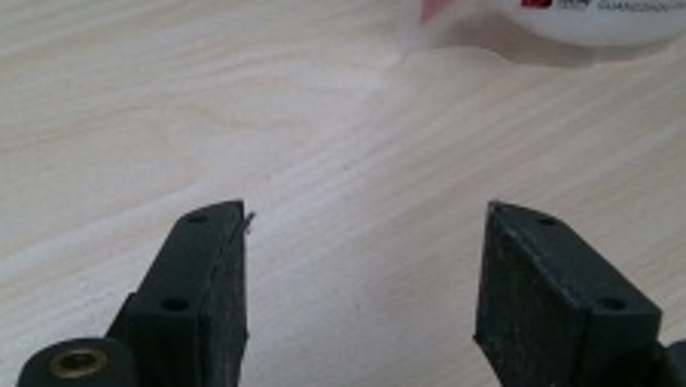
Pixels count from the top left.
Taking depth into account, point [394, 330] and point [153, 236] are six centimetres apart.
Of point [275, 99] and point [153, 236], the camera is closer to point [153, 236].
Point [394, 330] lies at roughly fourteen centimetres from the camera.
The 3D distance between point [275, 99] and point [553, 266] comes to eleven centimetres.
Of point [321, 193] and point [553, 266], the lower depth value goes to point [553, 266].
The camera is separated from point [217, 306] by eight centimetres.
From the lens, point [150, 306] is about eight centimetres away.
